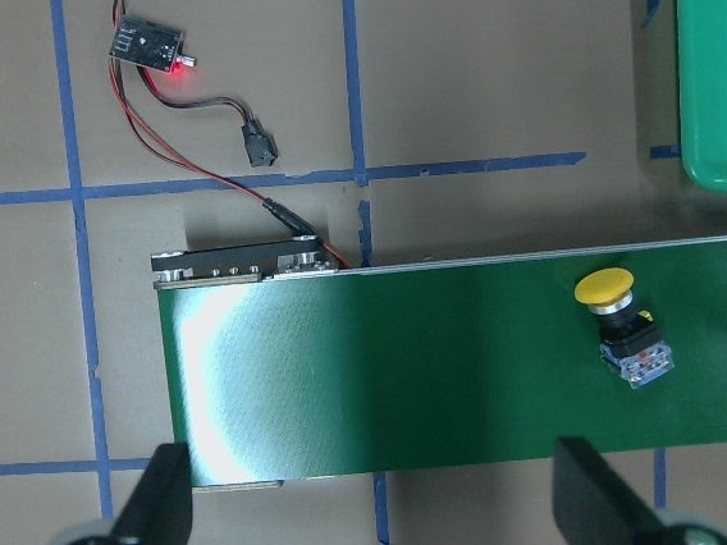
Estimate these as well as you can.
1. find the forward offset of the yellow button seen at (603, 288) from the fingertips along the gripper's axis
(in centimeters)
The yellow button seen at (603, 288) is 26.0 cm ahead.
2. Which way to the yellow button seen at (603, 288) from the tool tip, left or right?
right
